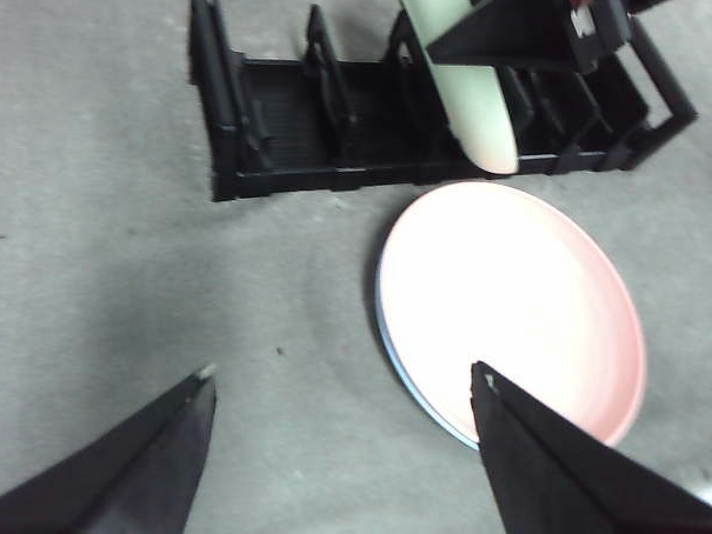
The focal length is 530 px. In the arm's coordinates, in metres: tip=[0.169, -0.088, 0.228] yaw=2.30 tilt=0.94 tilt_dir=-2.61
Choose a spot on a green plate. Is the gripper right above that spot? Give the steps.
Green plate: pixel (471, 100)
Spot straight below the gripper: (247, 499)
Gap right in the image ≈ 0.098 m
Gap up in the image ≈ 0.202 m
Image right, in the arm's axes = (cos(yaw), sin(yaw)) = (cos(2.30), sin(2.30)) = (-0.666, 0.746)
Image up, in the arm's axes = (-sin(yaw), cos(yaw)) = (-0.746, -0.666)
Move = gap right × image right + gap up × image up = 0.098 × (-0.666, 0.746) + 0.202 × (-0.746, -0.666) = (-0.216, -0.061) m
Goal = tip + move = (0.169, -0.088) + (-0.216, -0.061) = (-0.047, -0.149) m
Distance to move = √((-0.216)² + (-0.061)²) = 0.224 m
Lined up (within 0.02 m)? 0.224 ≥ 0.02, so no
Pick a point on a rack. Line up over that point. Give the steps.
Rack: pixel (290, 134)
Spot straight below the gripper: (247, 499)
Gap right in the image ≈ 0.007 m
Gap up in the image ≈ 0.255 m
Image right, in the arm's axes = (cos(yaw), sin(yaw)) = (cos(2.30), sin(2.30)) = (-0.666, 0.746)
Image up, in the arm's axes = (-sin(yaw), cos(yaw)) = (-0.746, -0.666)
Move = gap right × image right + gap up × image up = 0.007 × (-0.666, 0.746) + 0.255 × (-0.746, -0.666) = (-0.195, -0.165) m
Goal = tip + move = (0.169, -0.088) + (-0.195, -0.165) = (-0.026, -0.253) m
Distance to move = √((-0.195)² + (-0.165)²) = 0.255 m
Lined up before the move (within 0.02 m)? 0.255 ≥ 0.02, so no
